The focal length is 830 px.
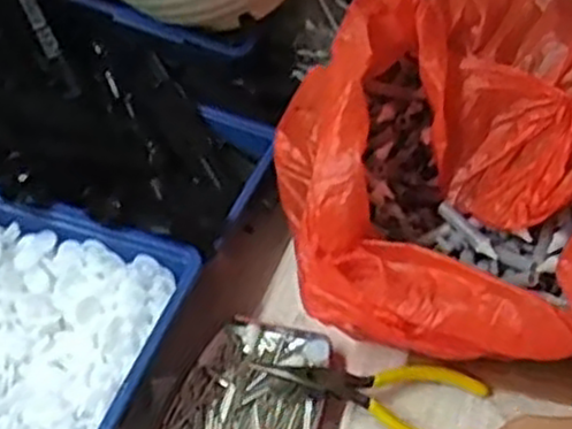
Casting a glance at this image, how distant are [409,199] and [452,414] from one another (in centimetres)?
14.2

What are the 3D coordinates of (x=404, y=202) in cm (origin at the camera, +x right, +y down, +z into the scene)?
(7.4, -0.7, 52.2)

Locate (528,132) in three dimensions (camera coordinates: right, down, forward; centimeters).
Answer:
(14.8, -5.0, 49.9)

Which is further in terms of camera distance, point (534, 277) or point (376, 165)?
point (376, 165)

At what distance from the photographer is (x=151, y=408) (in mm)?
474

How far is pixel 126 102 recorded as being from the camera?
55.4 cm

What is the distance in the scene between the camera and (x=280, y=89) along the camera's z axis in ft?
1.838

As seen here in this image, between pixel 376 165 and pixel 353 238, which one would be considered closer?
pixel 353 238

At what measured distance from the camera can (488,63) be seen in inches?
19.70

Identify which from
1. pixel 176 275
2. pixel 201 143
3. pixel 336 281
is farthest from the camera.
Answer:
pixel 201 143

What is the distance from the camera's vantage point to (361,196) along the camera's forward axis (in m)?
0.443

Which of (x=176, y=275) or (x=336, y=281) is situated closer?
(x=336, y=281)

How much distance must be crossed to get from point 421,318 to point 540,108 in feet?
0.523

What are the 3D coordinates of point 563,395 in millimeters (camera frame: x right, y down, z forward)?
(155, 101, 448)

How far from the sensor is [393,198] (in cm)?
51.5

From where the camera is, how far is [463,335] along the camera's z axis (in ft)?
1.382

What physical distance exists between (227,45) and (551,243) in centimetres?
23.2

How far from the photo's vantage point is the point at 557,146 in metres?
0.479

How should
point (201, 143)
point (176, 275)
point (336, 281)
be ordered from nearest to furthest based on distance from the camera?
point (336, 281) < point (176, 275) < point (201, 143)

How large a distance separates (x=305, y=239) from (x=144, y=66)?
0.182 metres

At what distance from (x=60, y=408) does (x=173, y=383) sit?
0.065 metres

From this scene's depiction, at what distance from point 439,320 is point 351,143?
0.104 m

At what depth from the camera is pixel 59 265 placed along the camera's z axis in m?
0.486
